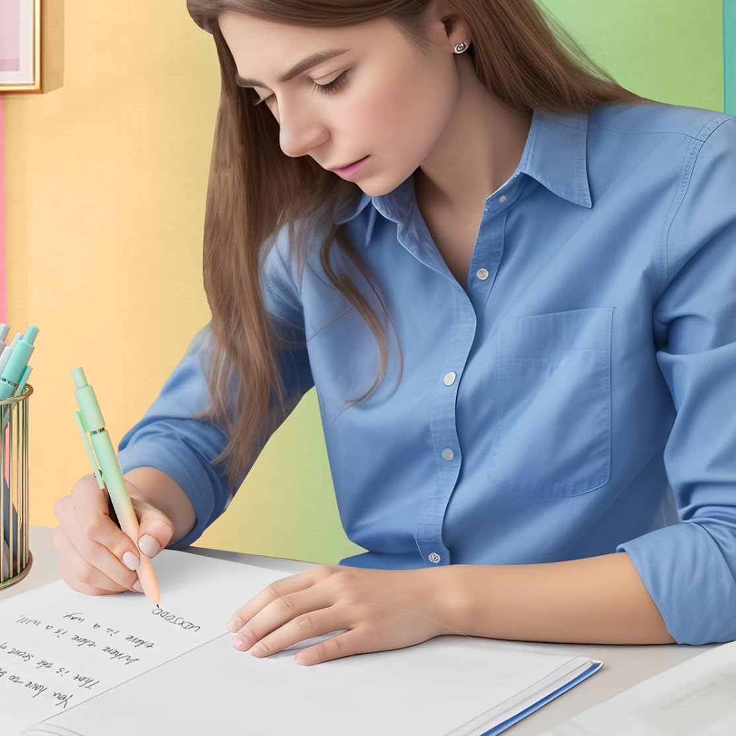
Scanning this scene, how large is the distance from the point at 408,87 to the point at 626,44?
132 centimetres

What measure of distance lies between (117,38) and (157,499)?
4.97 ft

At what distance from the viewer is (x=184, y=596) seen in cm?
81

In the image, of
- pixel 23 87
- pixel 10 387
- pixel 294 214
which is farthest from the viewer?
pixel 23 87

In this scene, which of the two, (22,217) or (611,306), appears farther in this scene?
(22,217)

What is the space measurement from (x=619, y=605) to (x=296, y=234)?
602 millimetres

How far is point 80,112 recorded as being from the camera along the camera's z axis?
223 centimetres

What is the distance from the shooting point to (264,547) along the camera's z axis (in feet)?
7.63

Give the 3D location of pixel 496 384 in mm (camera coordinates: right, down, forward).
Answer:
(127, 16, 1013)

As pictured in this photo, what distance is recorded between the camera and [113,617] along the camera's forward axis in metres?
0.78

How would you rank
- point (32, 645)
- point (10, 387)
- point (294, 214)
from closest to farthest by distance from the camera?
1. point (32, 645)
2. point (10, 387)
3. point (294, 214)

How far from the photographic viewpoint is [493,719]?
62 cm

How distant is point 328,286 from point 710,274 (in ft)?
1.39

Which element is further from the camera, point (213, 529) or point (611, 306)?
point (213, 529)

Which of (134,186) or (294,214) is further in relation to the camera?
(134,186)

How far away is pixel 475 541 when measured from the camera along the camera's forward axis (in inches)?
41.7

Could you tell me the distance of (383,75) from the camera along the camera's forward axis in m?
0.92

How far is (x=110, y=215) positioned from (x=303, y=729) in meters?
1.85

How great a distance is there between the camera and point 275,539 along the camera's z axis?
7.61 ft

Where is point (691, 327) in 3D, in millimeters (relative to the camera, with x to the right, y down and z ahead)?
(286, -36, 903)

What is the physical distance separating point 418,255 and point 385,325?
9 cm

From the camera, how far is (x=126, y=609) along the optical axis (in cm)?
79

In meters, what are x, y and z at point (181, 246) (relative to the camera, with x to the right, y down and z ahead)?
(-0.42, -0.27, 2.26)
